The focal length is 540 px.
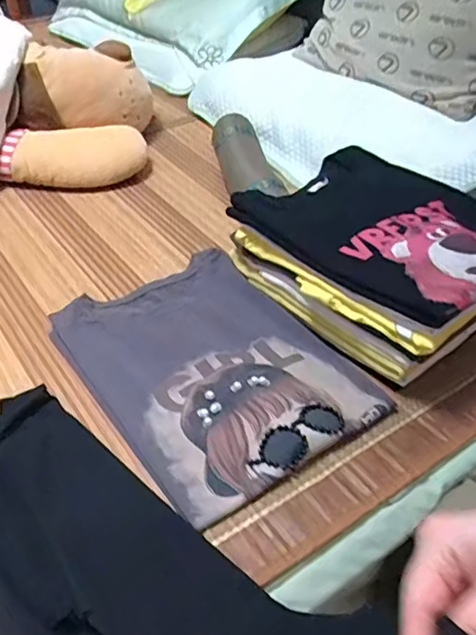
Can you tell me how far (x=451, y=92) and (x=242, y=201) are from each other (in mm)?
591

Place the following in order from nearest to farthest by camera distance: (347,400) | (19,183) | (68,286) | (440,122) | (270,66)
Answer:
(347,400) → (68,286) → (19,183) → (440,122) → (270,66)

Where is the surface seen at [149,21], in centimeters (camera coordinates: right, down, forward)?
(-23.7, -77.5, 148.6)

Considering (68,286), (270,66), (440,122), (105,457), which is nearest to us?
(105,457)

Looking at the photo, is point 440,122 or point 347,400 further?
point 440,122

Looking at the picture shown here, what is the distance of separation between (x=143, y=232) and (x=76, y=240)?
11.3 centimetres

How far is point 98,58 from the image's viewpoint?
1080 mm

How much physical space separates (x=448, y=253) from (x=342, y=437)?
254mm

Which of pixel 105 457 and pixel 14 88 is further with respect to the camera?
pixel 14 88

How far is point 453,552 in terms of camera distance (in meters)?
0.28

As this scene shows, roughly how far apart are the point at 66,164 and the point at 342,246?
1.893 feet

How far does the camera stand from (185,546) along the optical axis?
0.48 metres

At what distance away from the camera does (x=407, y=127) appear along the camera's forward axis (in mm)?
1194

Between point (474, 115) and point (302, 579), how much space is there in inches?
38.20

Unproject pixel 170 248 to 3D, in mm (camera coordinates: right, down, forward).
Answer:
(-111, -110, 890)

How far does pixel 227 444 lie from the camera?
57.7 centimetres

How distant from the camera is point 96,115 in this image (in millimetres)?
1087

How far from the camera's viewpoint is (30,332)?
0.72 m

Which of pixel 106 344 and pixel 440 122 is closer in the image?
pixel 106 344

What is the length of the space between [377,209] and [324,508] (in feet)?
1.36

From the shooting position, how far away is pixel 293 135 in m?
1.13

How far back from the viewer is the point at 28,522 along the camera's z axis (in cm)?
48.6

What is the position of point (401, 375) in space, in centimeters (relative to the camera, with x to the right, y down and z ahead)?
(19.4, 7.1, 65.2)
